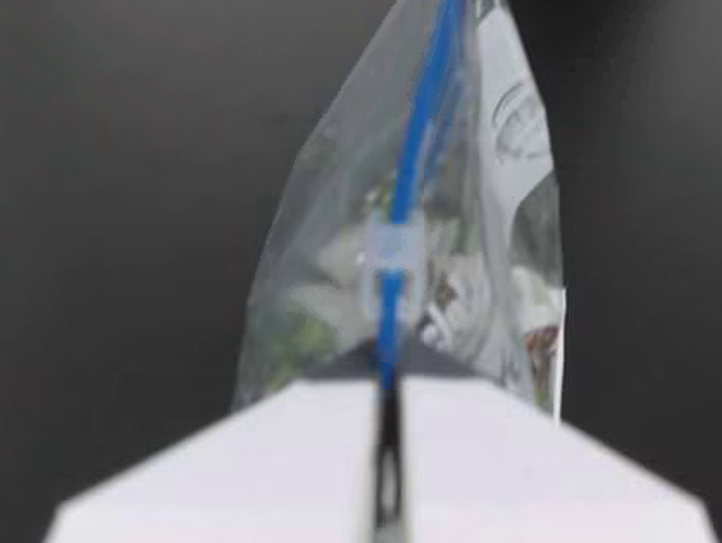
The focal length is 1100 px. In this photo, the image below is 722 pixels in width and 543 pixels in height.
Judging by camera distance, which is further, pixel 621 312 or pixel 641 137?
pixel 641 137

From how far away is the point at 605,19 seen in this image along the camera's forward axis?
1.577 ft

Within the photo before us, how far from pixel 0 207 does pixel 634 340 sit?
8.69 inches

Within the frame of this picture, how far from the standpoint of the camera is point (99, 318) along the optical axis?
0.35 metres

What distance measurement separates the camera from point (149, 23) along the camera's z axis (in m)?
0.46

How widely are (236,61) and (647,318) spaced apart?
0.19 m

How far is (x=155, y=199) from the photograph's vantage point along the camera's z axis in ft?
1.27

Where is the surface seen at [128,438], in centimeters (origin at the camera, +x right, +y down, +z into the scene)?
(-6.8, 4.9, 32.0)

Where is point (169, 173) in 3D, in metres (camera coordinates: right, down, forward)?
(-0.069, -0.035, 0.398)

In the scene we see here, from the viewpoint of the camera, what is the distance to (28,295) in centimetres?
35.7

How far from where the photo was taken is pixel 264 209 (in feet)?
1.26

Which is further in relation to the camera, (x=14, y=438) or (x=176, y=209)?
(x=176, y=209)

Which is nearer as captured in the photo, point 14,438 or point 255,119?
point 14,438

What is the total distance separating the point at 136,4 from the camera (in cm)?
47.3

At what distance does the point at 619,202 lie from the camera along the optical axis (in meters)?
0.40

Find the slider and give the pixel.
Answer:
[397, 250]

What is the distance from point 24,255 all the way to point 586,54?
243 mm

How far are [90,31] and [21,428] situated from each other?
199mm
